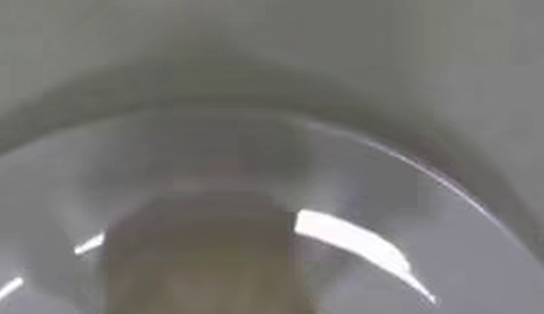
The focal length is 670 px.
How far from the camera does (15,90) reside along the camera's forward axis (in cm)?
23.1

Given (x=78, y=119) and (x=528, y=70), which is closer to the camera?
(x=78, y=119)

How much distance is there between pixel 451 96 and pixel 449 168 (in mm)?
28

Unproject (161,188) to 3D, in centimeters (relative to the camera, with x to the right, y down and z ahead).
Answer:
(-3.9, 1.1, 22.8)

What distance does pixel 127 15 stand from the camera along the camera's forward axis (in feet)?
0.797

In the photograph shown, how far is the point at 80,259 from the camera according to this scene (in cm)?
21.6

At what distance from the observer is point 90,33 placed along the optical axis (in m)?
0.239

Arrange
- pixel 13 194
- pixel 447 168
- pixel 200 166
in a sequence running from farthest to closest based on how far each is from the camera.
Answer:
pixel 447 168
pixel 200 166
pixel 13 194

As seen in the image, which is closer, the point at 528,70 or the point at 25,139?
the point at 25,139

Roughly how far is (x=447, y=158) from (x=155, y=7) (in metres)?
0.127

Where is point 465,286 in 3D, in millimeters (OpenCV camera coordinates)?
(68, 47, 249)

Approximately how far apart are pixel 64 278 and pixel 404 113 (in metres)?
0.144

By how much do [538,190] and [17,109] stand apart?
0.206m

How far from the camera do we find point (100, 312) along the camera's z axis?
0.770 ft

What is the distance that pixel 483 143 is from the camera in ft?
0.910

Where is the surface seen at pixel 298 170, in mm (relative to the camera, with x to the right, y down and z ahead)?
(8, 5, 232)

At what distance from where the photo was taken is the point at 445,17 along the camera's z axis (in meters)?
0.276

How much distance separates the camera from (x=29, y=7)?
234 millimetres

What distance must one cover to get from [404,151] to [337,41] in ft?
0.164

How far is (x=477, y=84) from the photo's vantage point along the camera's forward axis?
0.278 meters

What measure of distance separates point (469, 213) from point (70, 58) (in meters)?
0.153

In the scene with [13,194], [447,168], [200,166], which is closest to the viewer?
[13,194]

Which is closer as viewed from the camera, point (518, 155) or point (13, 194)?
point (13, 194)
